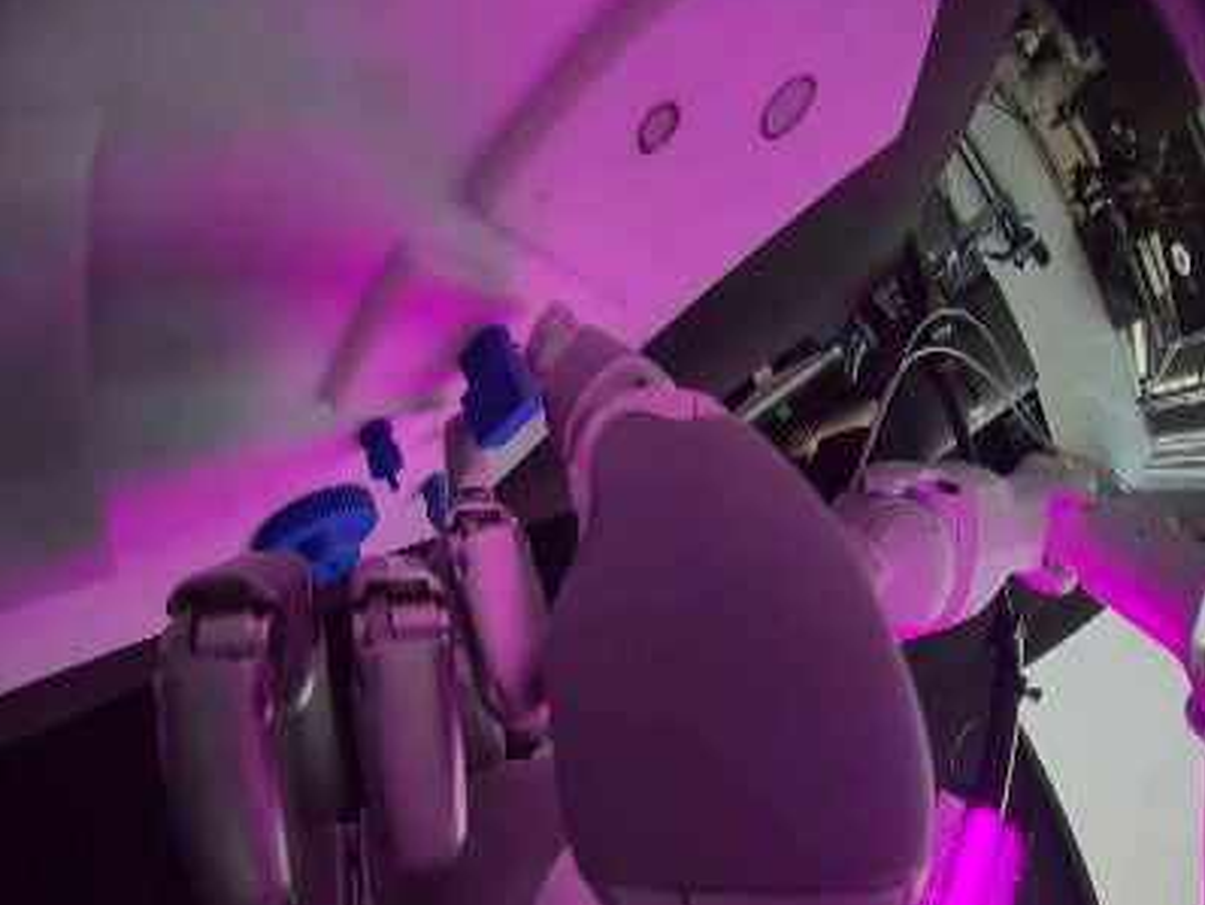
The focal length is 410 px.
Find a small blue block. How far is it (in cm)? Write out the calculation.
Pixel: (501, 398)
Endpoints: (472, 337), (515, 431)
Apparent size = sqrt((515 - 472)^2 + (431 - 337)^2) = 103 px
Physical size ≈ 3.0 cm
Distance from the camera = focal length * physical size / apparent size = 410 * 3.0 / 103 = 11.9 cm
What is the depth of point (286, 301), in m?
0.075
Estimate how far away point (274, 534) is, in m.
0.146
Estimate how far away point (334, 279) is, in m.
0.080
